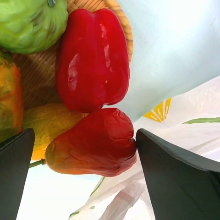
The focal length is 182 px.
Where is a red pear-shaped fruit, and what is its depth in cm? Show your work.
Position in the image: (93, 144)
Opposite edges: (51, 142), (135, 142)
Apparent size = 135 - 51 = 84 px
Actual size: about 6.8 cm
Depth = focal length * actual size / apparent size = 182 * 6.8 / 84 = 14.7 cm
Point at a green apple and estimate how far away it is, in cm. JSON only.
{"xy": [15, 20], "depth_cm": 11.1}
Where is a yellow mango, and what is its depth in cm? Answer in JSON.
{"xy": [52, 124], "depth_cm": 17.7}
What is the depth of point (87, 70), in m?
0.152
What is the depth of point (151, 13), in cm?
21.8
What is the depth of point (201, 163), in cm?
7.6
